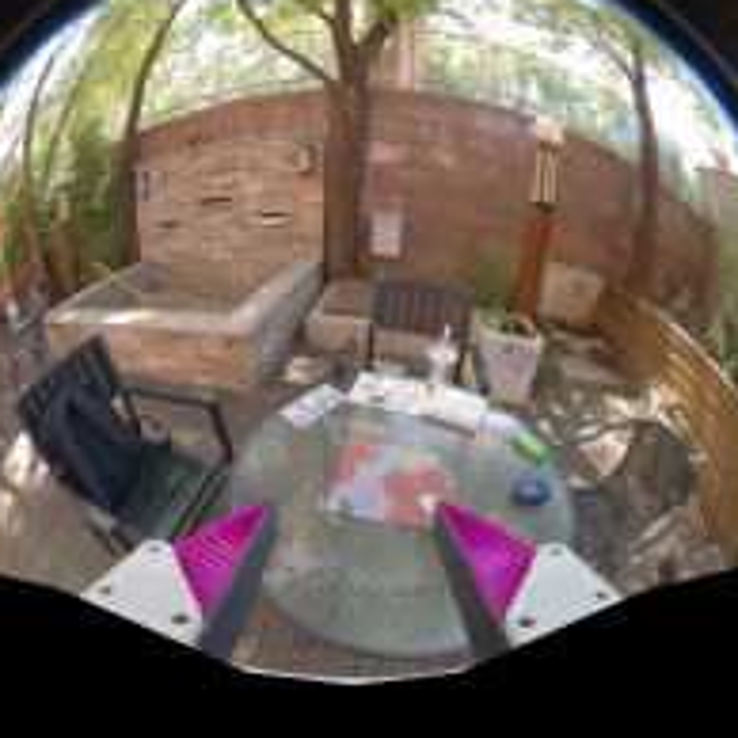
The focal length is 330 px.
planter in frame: true
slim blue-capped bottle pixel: can't see any slim blue-capped bottle
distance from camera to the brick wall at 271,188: 9.9 feet
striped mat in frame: false
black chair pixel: 100,446
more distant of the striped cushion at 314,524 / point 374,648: not in frame
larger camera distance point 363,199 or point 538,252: point 363,199
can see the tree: true
